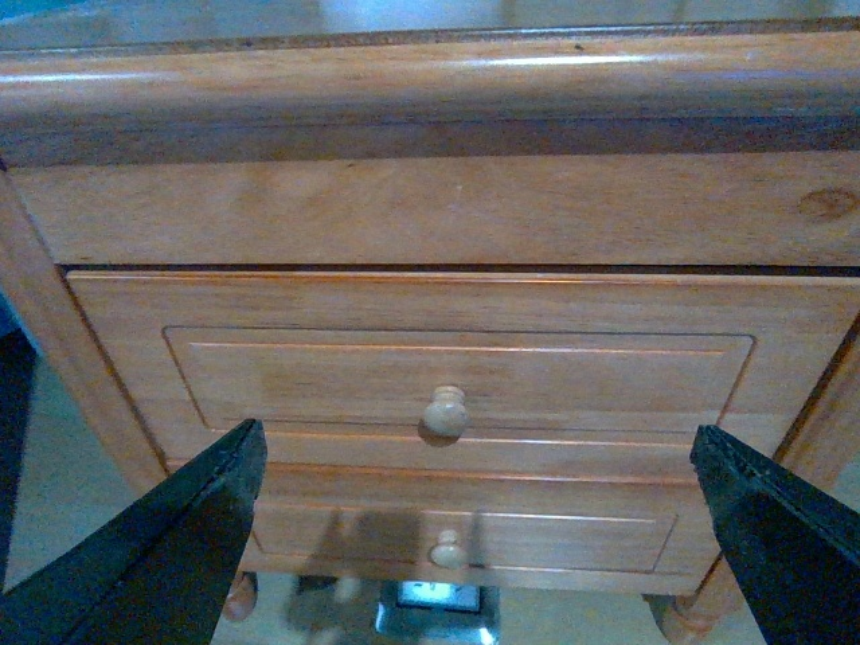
Input: How far would the fingers have to move in a straight line to touch the round knob near (446, 417)?
Output: About 172mm.
